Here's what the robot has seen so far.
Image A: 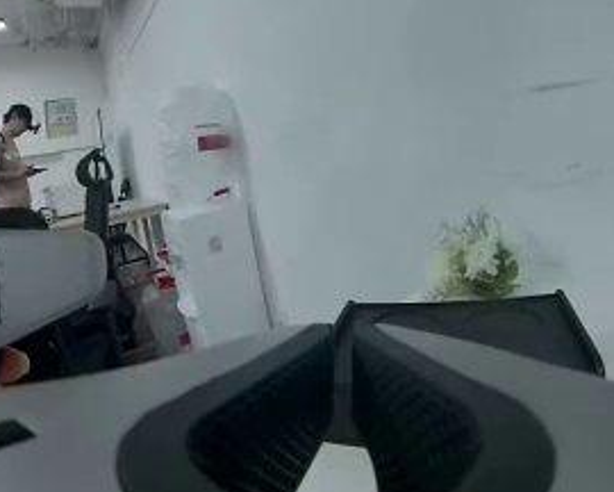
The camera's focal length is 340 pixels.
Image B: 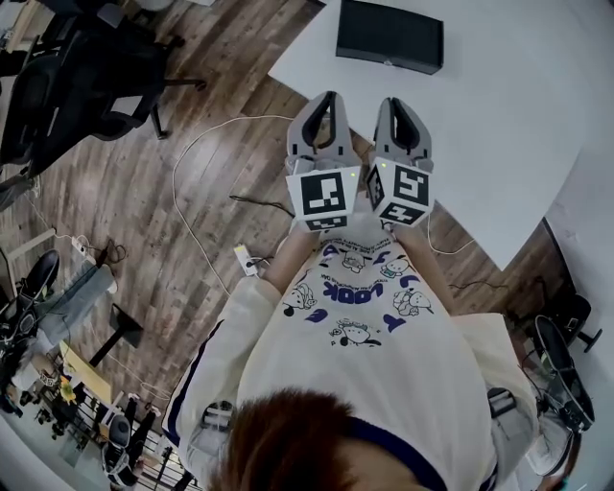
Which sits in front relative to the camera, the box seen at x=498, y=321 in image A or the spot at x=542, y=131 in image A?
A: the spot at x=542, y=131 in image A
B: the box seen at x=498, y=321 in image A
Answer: B
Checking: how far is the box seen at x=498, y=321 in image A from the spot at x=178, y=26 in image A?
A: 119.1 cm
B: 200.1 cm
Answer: B
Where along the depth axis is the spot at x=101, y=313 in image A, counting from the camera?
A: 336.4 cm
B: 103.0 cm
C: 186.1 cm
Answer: B
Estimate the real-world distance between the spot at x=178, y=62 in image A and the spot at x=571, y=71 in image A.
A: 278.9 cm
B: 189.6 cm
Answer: B
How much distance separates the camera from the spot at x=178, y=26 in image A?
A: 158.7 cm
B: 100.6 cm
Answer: A
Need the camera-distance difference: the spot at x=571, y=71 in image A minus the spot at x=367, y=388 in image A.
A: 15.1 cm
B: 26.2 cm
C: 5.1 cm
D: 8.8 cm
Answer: B
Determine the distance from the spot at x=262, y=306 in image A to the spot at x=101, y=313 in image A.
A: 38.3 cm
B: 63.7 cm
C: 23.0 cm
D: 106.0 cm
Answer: B
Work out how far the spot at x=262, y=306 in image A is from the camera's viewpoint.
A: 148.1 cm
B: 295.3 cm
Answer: A
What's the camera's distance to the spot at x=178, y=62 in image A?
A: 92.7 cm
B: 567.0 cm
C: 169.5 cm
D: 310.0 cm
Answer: C
